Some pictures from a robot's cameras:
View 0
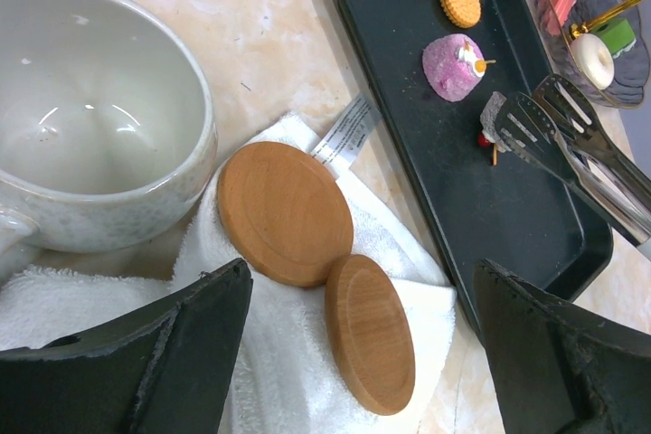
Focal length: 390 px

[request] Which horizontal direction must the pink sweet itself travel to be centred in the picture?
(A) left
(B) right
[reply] A
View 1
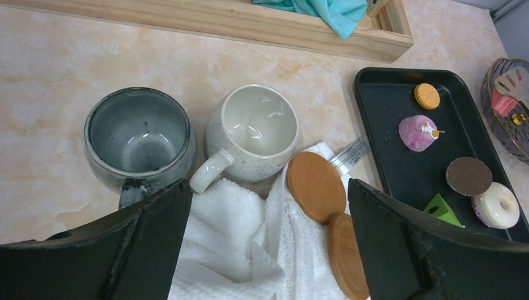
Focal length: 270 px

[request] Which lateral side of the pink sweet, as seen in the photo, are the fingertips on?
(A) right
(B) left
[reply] B
